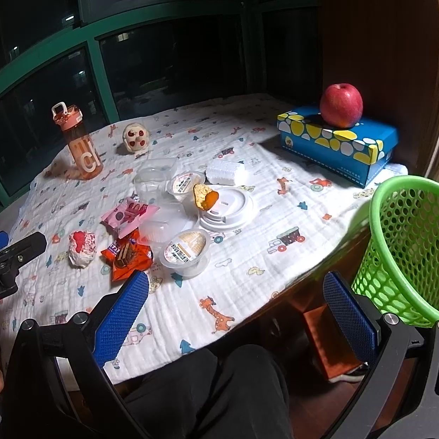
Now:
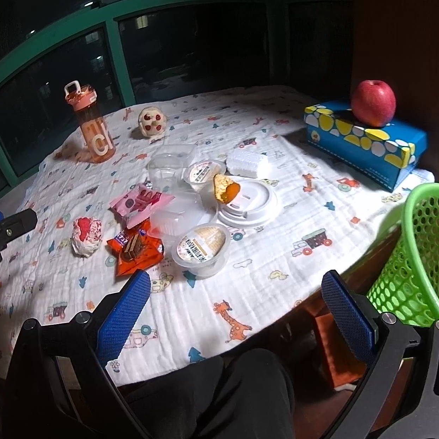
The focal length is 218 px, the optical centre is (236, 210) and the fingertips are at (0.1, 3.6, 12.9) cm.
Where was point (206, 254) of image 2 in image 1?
[190, 256]
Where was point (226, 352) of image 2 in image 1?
[213, 343]
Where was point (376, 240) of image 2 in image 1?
[348, 234]
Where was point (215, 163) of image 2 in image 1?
[195, 174]
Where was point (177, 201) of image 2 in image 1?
[162, 211]
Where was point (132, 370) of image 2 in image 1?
[130, 366]
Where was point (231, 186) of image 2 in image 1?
[210, 194]
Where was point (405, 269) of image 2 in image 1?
[378, 259]
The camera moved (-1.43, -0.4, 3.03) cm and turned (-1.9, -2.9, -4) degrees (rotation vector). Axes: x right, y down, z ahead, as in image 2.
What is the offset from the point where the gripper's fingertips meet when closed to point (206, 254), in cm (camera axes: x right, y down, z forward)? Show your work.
In image 1: (190, 256)
Lens distortion: small
With the camera's turn undone = (190, 256) rotated by (1.9, 2.9, 4) degrees = (199, 245)
Shift in y = 245 - 254 = -9 px, too small to triangulate
Depth ~ 23.6 cm
Right of the camera = (x - centre x) * depth / focal length = (206 - 236) * 23.6 / 218 = -3.2 cm
Down from the camera = (y - centre y) * depth / focal length = (254 - 210) * 23.6 / 218 = 4.8 cm
From the fingertips = (right, down, depth) - fingertips = (-3.2, 4.8, 23.6) - (0.1, 3.6, 12.9) = (-3.3, 1.2, 10.7) cm
Between the fingers? no
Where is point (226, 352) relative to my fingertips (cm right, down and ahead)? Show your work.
In image 1: (213, 343)
Lens distortion: too large to triangulate
Depth ~ 18.7 cm
Right of the camera ~ -1.0 cm
Down from the camera ~ 14.4 cm
From the fingertips = (right, down, depth) - fingertips = (-1.0, 14.4, 18.7) - (0.1, 3.6, 12.9) = (-1.1, 10.8, 5.8) cm
Between the fingers? no
